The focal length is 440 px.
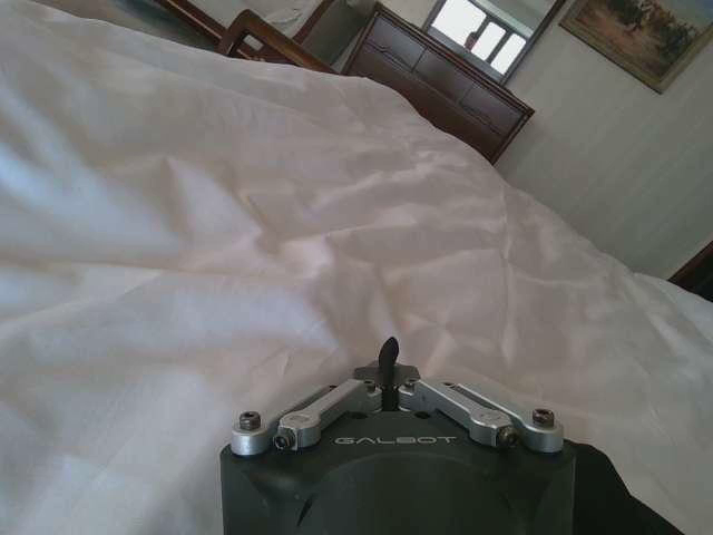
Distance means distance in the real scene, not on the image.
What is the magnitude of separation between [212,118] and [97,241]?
203mm

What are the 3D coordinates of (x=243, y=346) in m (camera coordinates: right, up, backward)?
(-0.049, -0.031, -0.187)

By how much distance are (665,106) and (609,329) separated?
2992 mm

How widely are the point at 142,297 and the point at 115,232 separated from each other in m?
0.058

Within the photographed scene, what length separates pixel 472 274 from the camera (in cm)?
44.2

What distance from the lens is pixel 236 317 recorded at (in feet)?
0.673

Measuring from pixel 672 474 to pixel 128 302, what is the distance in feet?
1.377

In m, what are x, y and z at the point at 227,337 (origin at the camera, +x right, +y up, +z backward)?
(-0.057, -0.028, -0.192)

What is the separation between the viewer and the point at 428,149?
0.957 m

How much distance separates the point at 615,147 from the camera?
2963mm

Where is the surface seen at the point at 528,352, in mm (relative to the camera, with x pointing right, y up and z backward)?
(147, -69, -379)

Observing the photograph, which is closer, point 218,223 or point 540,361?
point 218,223

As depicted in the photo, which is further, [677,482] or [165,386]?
[677,482]

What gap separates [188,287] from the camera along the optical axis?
0.208 meters

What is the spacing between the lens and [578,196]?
3.127 metres

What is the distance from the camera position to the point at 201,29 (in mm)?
2833

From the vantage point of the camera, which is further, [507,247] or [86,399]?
[507,247]

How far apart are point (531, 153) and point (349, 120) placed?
276.8 centimetres

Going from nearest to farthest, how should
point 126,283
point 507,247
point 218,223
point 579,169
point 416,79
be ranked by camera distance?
point 126,283 → point 218,223 → point 507,247 → point 416,79 → point 579,169

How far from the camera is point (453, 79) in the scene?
2.661 metres

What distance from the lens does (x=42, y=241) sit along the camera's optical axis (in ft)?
0.641

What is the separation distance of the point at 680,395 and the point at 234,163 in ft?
1.835

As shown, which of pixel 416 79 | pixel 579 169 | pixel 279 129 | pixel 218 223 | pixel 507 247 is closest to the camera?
pixel 218 223
